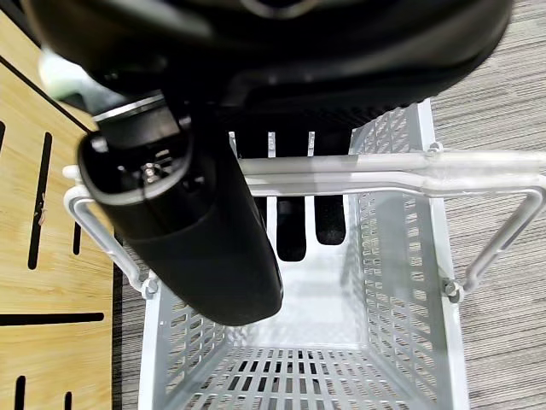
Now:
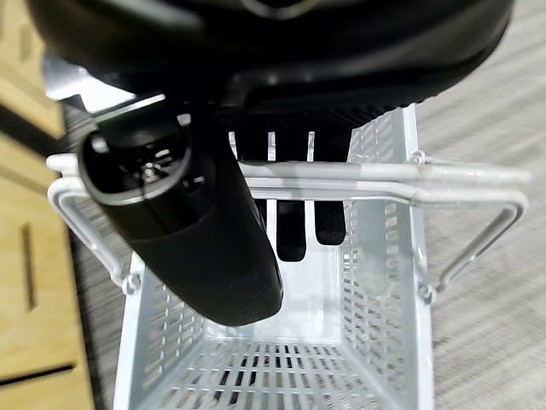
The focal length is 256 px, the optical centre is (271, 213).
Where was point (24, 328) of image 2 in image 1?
[65, 263]
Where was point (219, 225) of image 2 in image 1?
on the gripper
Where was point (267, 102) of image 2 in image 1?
on the gripper
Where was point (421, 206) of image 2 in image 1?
moved
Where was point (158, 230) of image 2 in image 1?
on the gripper
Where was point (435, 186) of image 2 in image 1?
moved
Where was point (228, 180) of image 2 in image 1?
on the gripper
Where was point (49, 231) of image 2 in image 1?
hidden
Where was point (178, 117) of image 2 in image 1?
on the gripper
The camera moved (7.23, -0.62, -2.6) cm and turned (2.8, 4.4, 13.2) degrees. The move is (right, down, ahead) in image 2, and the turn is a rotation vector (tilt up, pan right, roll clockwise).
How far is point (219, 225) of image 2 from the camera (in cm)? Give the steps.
In image 1: it moves with the camera, so can't triangulate
Estimated depth: about 7.2 cm
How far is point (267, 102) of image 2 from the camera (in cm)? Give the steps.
In image 1: it moves with the camera, so can't triangulate
Estimated depth: about 6.2 cm
